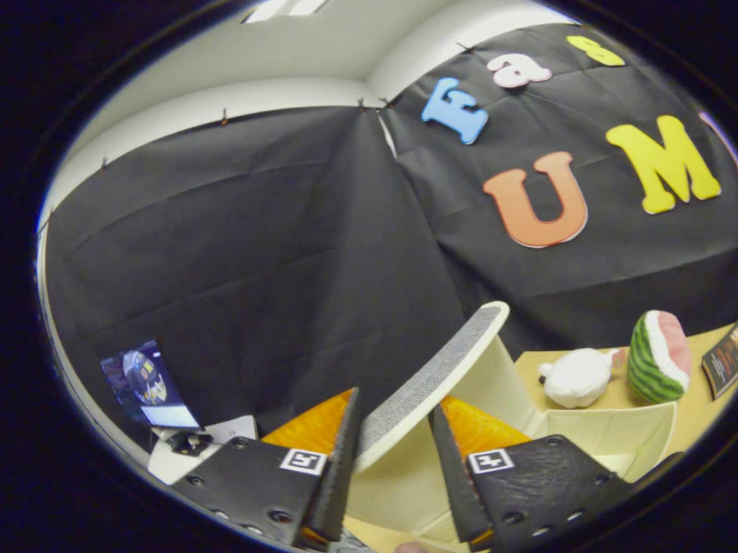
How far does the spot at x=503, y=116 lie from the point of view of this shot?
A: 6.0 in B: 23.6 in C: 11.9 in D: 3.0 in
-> B
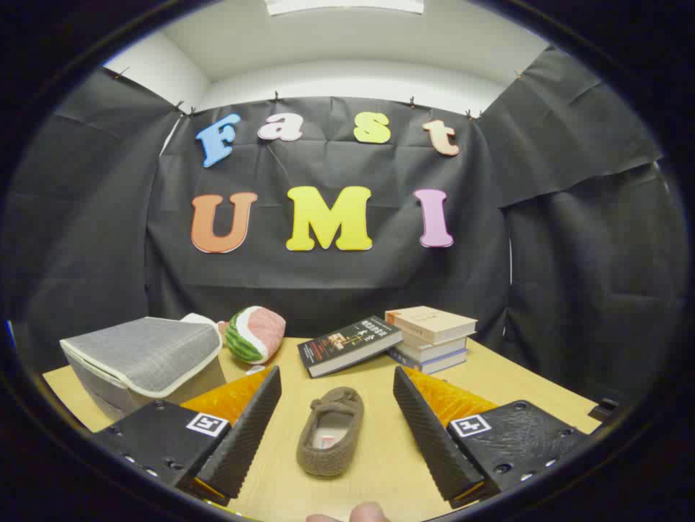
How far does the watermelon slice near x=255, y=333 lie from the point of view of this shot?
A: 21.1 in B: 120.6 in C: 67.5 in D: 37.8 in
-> A
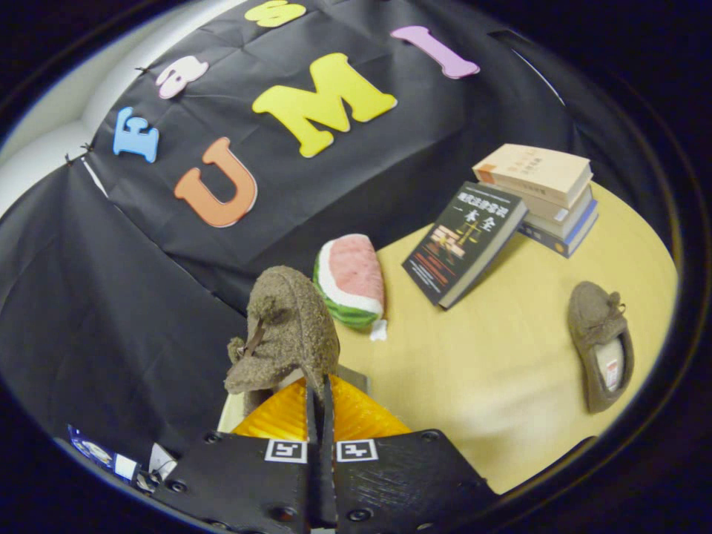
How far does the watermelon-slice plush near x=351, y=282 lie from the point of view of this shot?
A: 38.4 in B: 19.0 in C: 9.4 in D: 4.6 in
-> B
